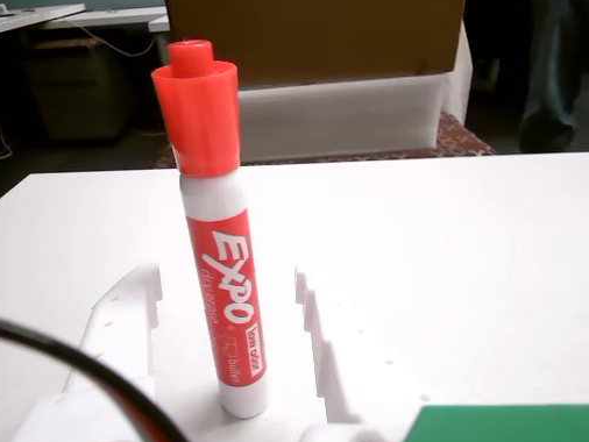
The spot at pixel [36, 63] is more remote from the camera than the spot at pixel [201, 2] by 1.485 m.
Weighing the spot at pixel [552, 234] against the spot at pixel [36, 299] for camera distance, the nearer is the spot at pixel [36, 299].
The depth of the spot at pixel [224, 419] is 0.138 m.
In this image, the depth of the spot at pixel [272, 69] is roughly 0.582 m.
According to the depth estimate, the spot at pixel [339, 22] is 0.552 m from the camera.
